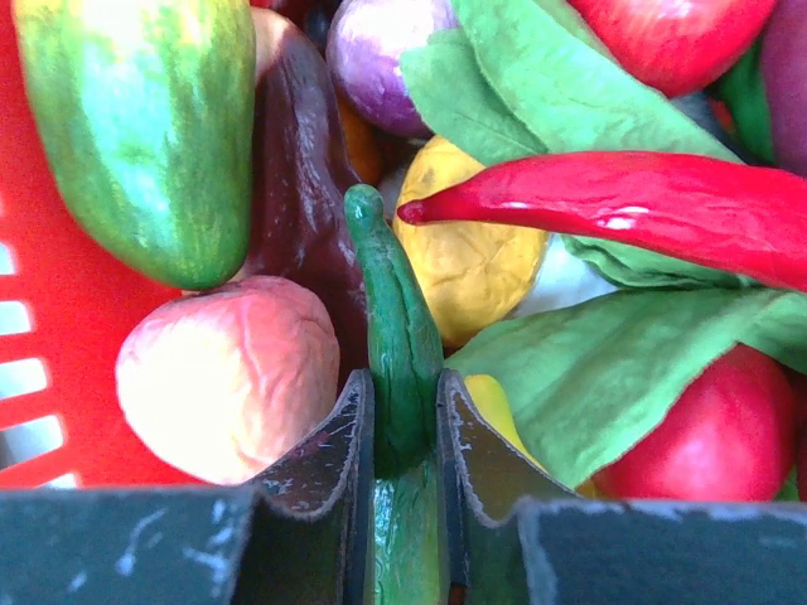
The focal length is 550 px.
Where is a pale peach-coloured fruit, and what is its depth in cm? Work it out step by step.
Pixel: (226, 380)
Endpoints: (125, 419), (338, 348)
Size in the image = sqrt((338 - 125)**2 + (419 - 348)**2) = 225 px
Real size ~ 6.0 cm
Depth = focal length * real size / size in the image = 550 * 6.0 / 225 = 14.7 cm
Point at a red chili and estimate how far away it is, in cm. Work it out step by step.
Pixel: (673, 214)
Endpoints: (659, 252), (677, 154)
Size in the image = sqrt((677 - 659)**2 + (252 - 154)**2) = 100 px
Real size ~ 2.7 cm
Depth = focal length * real size / size in the image = 550 * 2.7 / 100 = 14.8 cm
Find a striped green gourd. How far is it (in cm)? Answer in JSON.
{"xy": [144, 126], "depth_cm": 13.9}
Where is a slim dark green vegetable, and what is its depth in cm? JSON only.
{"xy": [396, 304], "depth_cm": 13.8}
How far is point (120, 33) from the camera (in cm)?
13.2
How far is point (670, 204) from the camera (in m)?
0.146
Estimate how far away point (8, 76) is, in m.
0.151
